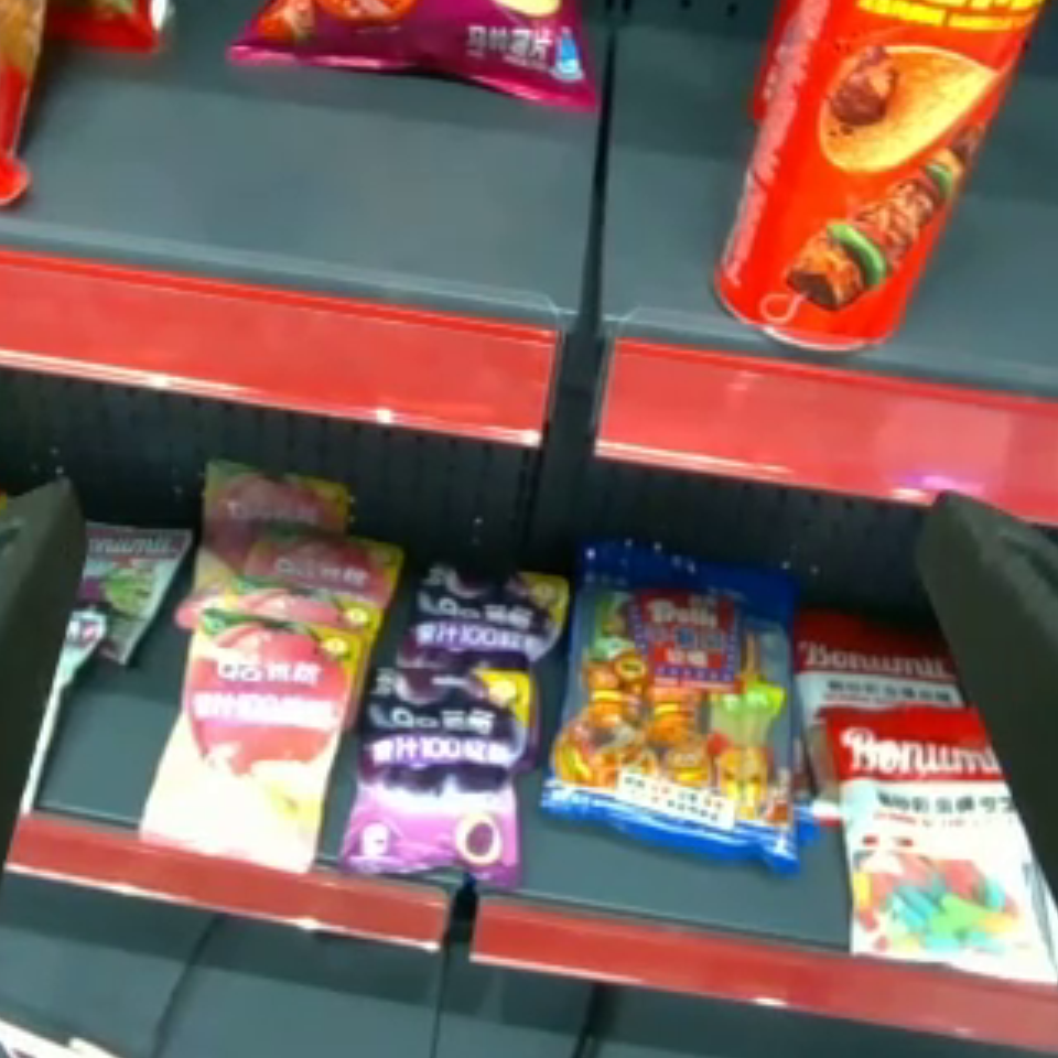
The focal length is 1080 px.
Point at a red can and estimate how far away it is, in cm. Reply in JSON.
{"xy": [904, 31], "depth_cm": 29.8}
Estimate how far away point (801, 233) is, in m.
0.344
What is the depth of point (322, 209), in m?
0.397
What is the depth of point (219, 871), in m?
0.656
